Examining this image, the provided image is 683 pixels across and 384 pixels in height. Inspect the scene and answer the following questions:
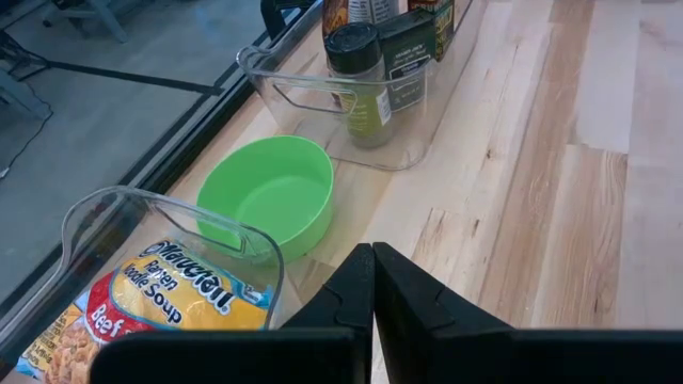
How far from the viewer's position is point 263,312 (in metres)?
0.18

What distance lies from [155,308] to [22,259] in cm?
207.2

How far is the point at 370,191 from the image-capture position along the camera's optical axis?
316mm

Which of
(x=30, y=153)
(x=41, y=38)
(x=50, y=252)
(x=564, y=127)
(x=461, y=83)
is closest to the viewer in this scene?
(x=564, y=127)

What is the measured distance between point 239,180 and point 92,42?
3.84 metres

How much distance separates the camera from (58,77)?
112.32 inches

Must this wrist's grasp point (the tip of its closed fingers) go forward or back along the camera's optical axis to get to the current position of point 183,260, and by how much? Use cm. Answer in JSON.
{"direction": "forward", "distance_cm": 9.8}

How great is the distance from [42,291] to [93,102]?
107.60 inches

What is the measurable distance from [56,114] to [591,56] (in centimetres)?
317.0

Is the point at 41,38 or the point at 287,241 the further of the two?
the point at 41,38

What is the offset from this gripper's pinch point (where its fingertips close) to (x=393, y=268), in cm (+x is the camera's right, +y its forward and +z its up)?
(0.2, -2.5, 0.1)

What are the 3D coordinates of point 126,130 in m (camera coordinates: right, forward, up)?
(-1.348, 2.129, 0.403)

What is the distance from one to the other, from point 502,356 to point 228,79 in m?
2.43

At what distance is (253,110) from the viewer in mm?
432

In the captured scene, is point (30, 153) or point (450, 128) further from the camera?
point (30, 153)

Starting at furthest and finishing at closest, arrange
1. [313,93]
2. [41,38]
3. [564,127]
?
[41,38]
[564,127]
[313,93]

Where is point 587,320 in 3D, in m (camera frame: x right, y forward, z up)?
(0.155, 0.217, -0.079)

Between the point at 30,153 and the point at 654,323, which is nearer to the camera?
the point at 654,323

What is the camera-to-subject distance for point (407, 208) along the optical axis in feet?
0.97

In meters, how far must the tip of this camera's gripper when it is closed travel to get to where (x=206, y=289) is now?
0.12

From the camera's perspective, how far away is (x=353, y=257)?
0.09 meters

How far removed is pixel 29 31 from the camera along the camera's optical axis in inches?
141.50

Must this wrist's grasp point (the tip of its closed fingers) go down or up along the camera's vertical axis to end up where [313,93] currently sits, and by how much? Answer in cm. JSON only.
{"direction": "up", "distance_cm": 10.1}

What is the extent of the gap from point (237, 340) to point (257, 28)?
2.91 metres

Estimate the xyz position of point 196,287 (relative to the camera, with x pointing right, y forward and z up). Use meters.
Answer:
(-0.079, 0.185, -0.050)

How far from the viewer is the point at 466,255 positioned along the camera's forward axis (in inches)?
10.23

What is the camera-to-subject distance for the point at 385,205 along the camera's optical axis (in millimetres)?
304
